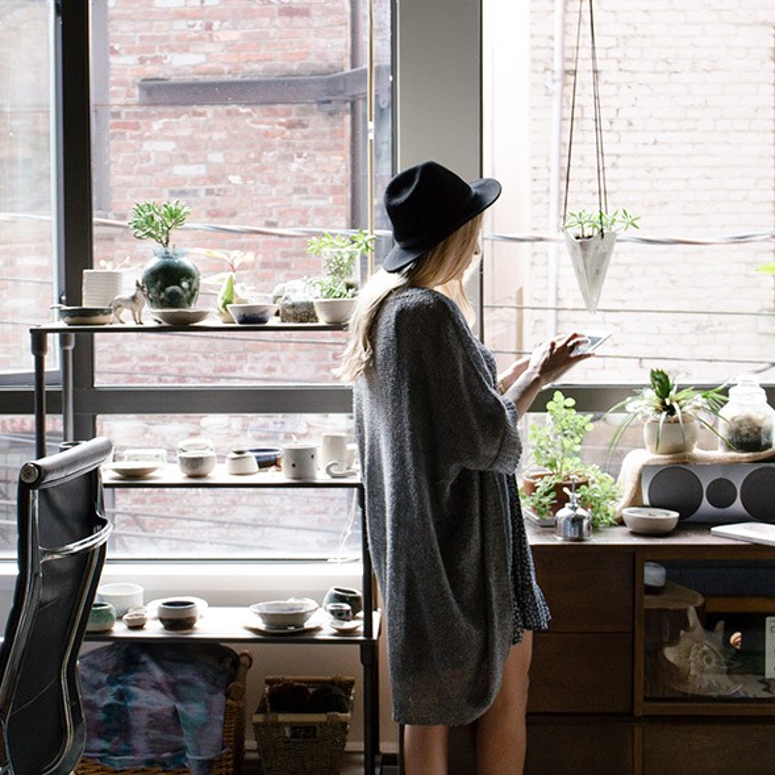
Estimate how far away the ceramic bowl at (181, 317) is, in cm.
343.4
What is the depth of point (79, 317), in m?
3.479
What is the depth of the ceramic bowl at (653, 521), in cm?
334.6
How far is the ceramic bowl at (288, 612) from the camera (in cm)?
348.0
